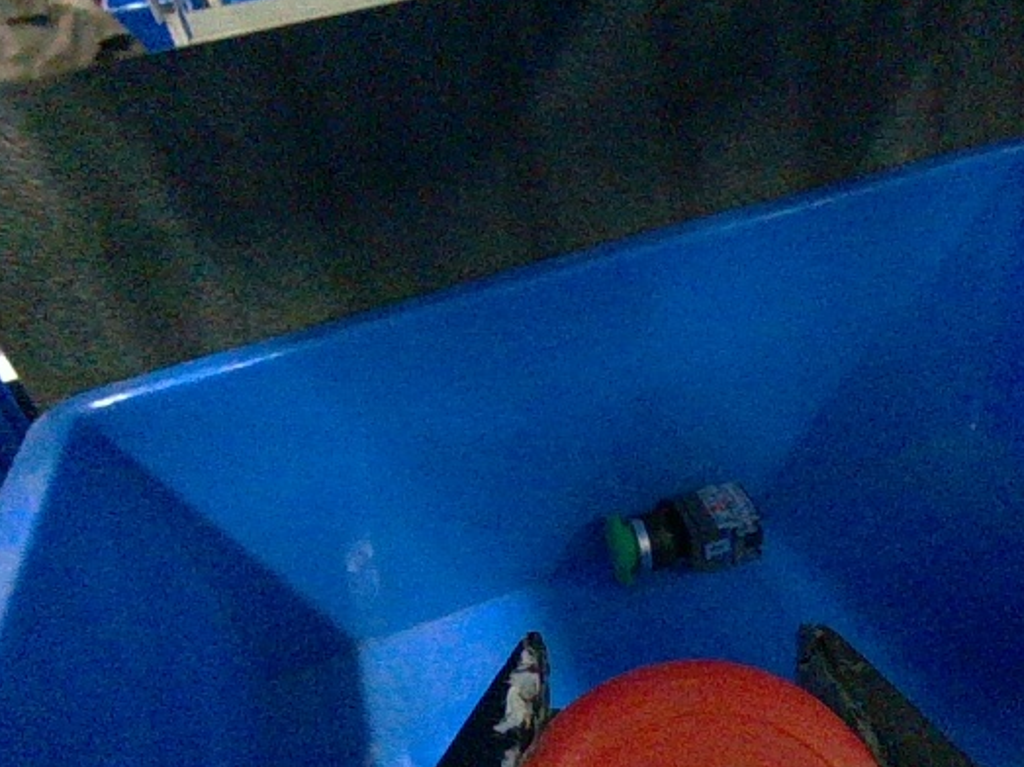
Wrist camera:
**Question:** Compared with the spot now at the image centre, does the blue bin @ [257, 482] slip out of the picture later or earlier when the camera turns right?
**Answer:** Earlier

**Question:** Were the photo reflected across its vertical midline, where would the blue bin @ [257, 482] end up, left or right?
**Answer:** Right

